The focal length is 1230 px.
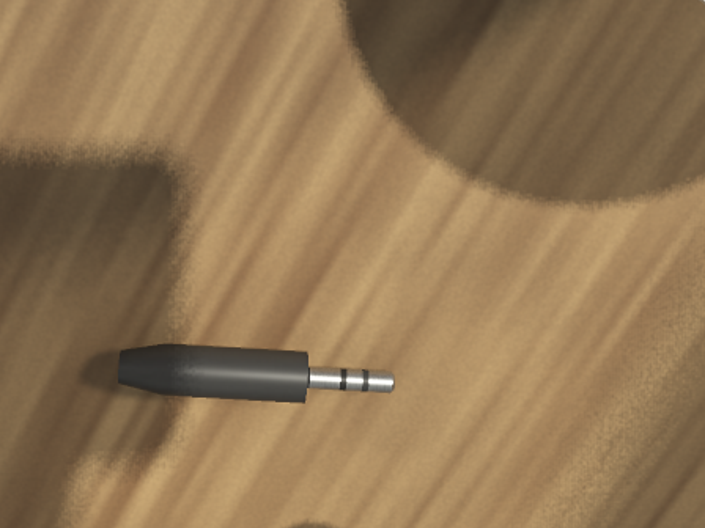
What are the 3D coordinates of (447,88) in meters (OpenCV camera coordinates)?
(0.014, -0.026, 0.185)

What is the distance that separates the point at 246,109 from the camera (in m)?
0.18

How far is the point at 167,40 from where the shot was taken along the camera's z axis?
0.587 feet

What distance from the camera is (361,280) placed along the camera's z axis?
19.4 centimetres

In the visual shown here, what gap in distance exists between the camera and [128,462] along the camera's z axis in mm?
201

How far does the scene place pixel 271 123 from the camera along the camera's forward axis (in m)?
0.18

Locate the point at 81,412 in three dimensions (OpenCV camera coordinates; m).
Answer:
(-0.044, 0.024, 0.198)

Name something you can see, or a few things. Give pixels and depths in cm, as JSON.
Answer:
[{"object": "plug", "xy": [239, 373], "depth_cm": 18.9}]

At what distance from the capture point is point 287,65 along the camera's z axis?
7.16 inches

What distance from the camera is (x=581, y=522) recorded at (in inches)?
8.35

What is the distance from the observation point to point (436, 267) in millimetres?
195
